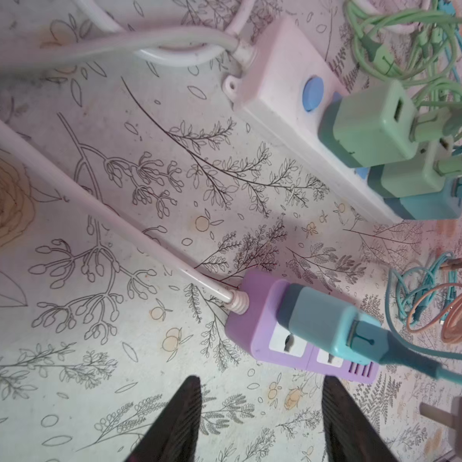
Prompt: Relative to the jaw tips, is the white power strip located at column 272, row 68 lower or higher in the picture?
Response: Higher.

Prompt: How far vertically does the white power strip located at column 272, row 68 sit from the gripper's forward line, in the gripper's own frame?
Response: 102 millimeters up.

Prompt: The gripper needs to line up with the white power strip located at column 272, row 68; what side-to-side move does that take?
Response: 4 millimeters to the right.

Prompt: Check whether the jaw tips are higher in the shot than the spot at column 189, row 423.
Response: Yes.

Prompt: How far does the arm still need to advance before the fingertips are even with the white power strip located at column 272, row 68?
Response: About 102 millimeters.

